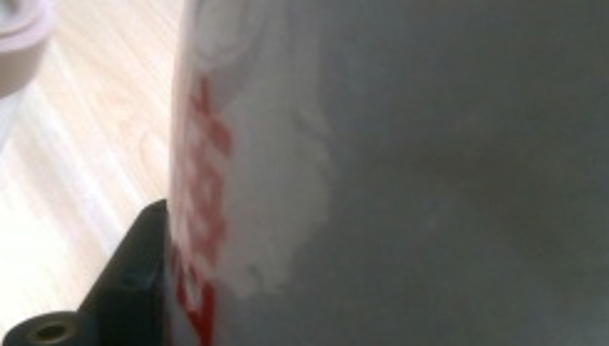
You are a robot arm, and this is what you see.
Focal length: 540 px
i need the depth for the spot at column 103, row 247
No need to be exact.
=> Around 0.22 m.
i need the depth for the spot at column 90, row 28
No need to be exact.
=> Around 0.33 m.
i need the depth for the spot at column 70, row 93
No need to be exact.
=> Around 0.27 m.
i need the depth for the spot at column 105, row 88
No need to be exact.
=> Around 0.30 m.
i need the depth for the spot at column 95, row 1
No need to be exact.
=> Around 0.35 m.
i need the depth for the spot at column 177, row 26
No need to be exact.
=> Around 0.41 m.
